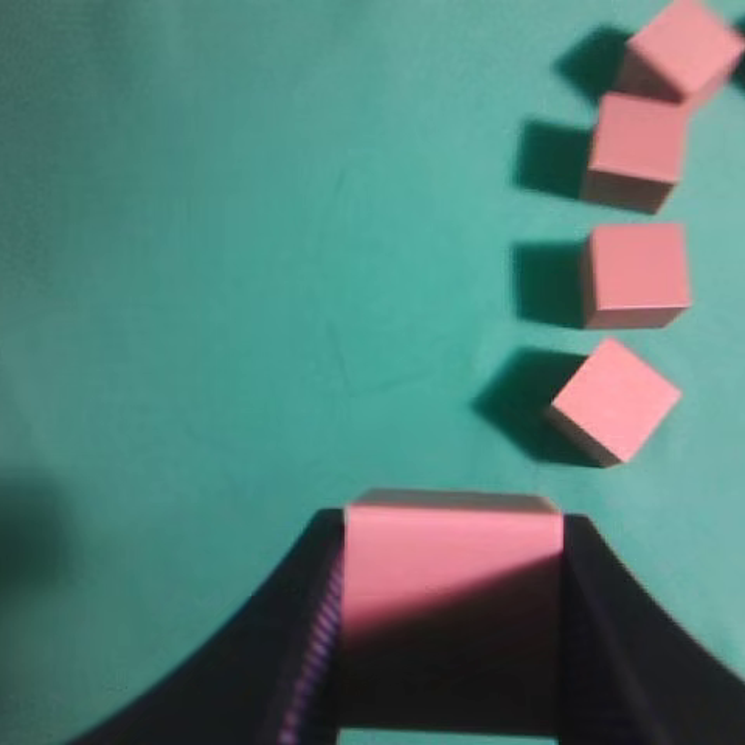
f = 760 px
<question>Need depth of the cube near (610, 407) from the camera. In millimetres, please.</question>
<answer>243 millimetres</answer>
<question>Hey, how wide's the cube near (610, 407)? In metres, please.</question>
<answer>0.029 metres</answer>
